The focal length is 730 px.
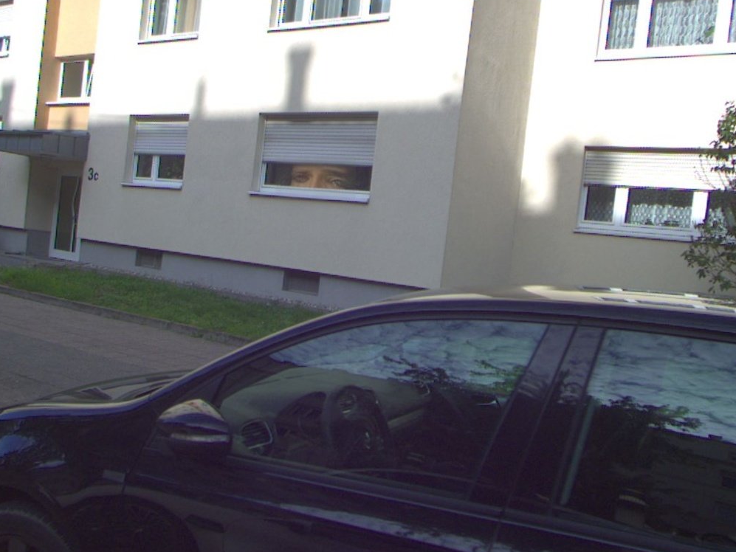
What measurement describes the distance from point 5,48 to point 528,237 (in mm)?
13509

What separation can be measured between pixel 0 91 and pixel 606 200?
14036 millimetres

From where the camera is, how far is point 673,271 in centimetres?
1138

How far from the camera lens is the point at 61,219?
56.1 feet

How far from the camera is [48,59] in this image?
16525mm

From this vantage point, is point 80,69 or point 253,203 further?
point 80,69

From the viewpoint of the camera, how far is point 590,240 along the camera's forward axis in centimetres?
1206

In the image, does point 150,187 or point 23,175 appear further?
point 23,175

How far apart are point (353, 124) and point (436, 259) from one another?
2.67 m

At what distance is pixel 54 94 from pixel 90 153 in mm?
2552

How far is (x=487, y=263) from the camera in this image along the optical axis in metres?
11.9

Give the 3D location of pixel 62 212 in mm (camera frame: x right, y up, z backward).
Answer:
(-7234, 1462, -17117)

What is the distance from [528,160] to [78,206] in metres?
10.5

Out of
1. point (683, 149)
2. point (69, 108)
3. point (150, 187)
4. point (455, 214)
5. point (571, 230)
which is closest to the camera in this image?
point (455, 214)

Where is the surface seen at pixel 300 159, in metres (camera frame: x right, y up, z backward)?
(-1.17, 1.91, -12.42)

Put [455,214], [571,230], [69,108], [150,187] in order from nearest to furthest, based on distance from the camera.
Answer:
[455,214], [571,230], [150,187], [69,108]

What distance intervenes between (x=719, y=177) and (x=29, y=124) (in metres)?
14.3

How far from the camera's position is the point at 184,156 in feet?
47.9

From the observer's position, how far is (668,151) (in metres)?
11.6

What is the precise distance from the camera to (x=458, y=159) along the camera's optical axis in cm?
1063

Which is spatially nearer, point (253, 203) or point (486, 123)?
point (486, 123)

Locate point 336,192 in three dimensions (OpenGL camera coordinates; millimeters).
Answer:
(-523, 1319, -12034)

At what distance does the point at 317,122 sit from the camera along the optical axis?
12218mm
